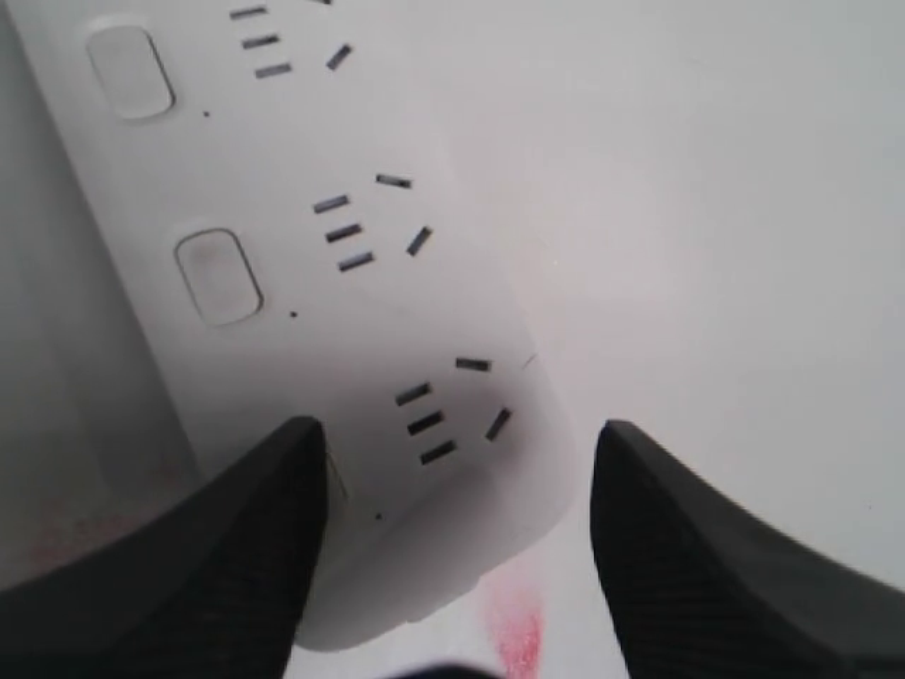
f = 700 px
The power strip at column 426, row 355: how far above or below the gripper axis, as the wrist camera sees it? Reply in plain English.
Measured in the wrist cam image, the power strip at column 426, row 355's vertical distance from the end effector's aim line is 1.5 cm up.
Is the gripper more to the left than the switches at column 219, row 276 is?
No.
How far apart sideways are the gripper tips and the power strip at column 426, row 355, and in what direction? Reply in plain English.
To line the gripper up with the power strip at column 426, row 355, it needs to move 0.6 cm left.
